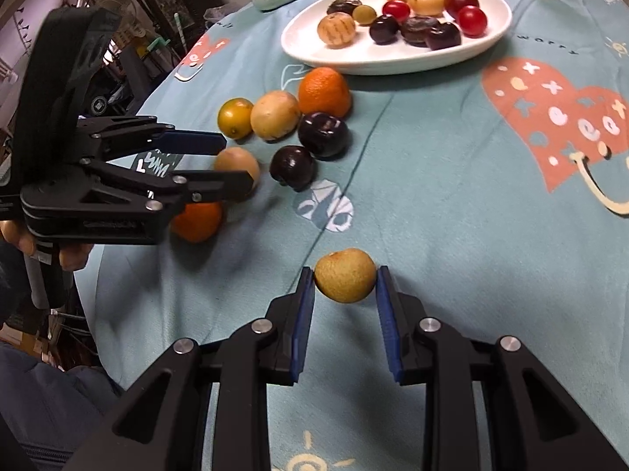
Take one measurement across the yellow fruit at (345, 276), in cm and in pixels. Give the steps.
Actual size ≈ 2.3 cm
Edge pixels: (339, 251), (352, 302)
Apparent size = √((352 − 339)² + (302 − 251)²) = 53 px
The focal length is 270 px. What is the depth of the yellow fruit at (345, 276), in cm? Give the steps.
Distance from the camera = focal length × actual size / apparent size = 270 × 2.3 / 53 = 11.7 cm
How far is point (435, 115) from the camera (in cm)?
18.1
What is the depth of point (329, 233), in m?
0.166
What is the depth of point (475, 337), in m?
0.113
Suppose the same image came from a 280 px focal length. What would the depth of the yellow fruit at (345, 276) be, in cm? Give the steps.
Distance from the camera = focal length × actual size / apparent size = 280 × 2.3 / 53 = 12.2 cm
